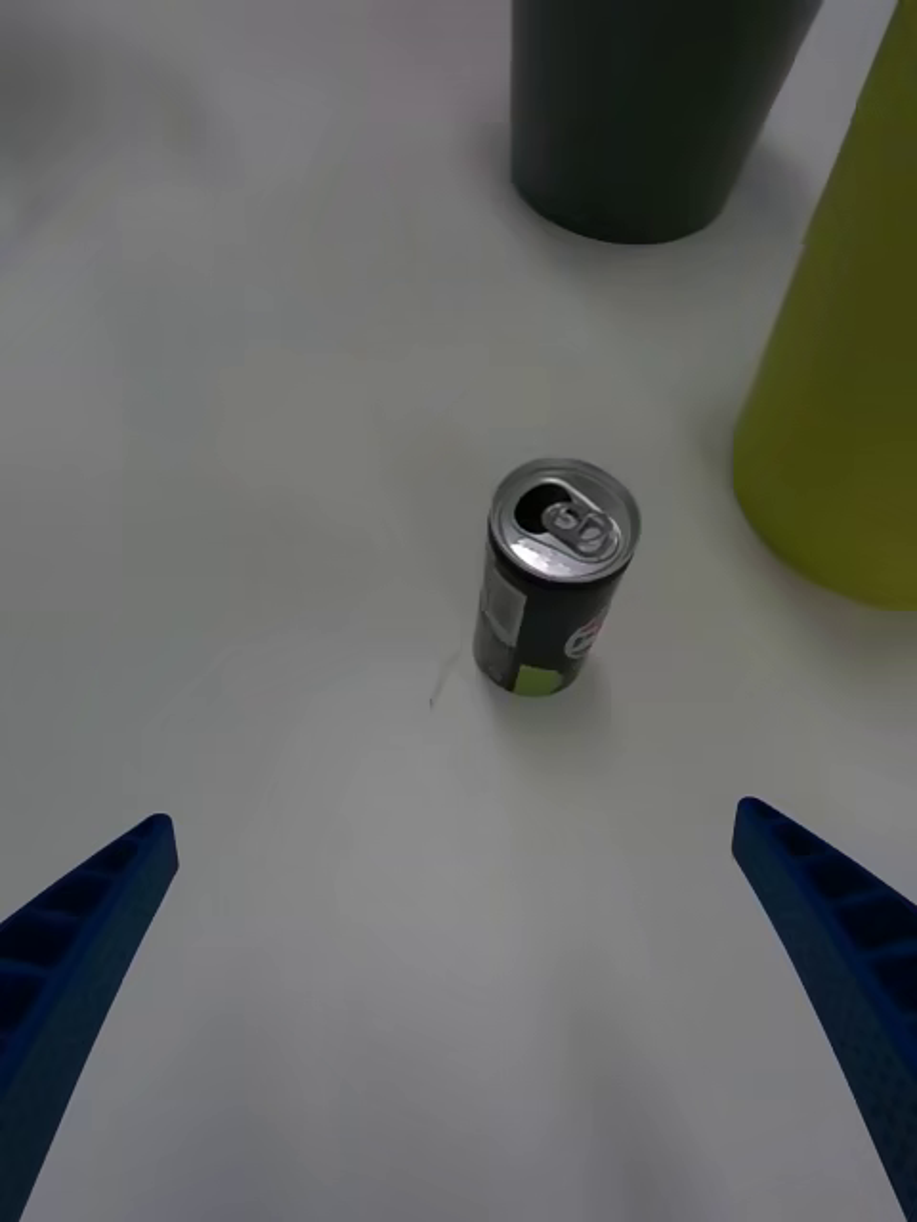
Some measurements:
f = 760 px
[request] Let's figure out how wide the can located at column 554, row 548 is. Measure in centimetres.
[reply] approx. 4.5 centimetres
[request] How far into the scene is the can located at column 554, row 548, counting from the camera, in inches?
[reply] approx. 10.0 inches
